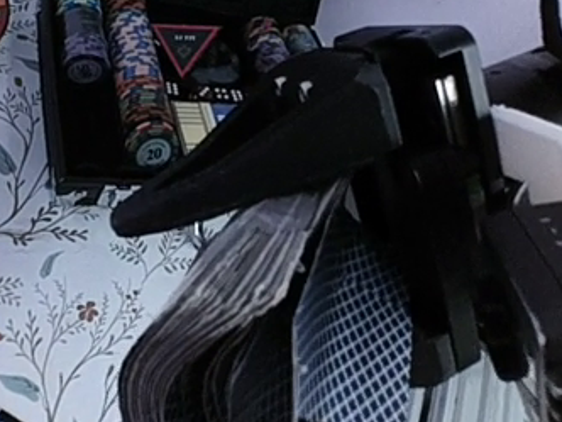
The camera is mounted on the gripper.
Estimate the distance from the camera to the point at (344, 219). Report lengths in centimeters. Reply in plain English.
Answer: Roughly 16.4 cm from the viewpoint.
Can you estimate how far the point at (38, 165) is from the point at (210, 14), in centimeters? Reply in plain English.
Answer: 23.6 cm
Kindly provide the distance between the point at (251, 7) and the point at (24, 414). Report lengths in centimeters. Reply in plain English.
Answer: About 42.8 cm, straight-line.
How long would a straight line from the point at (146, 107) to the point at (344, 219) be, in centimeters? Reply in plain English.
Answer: Straight line: 27.8 cm.
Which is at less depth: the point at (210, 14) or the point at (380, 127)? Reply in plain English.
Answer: The point at (380, 127), I think.
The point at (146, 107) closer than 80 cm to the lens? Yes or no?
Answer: Yes
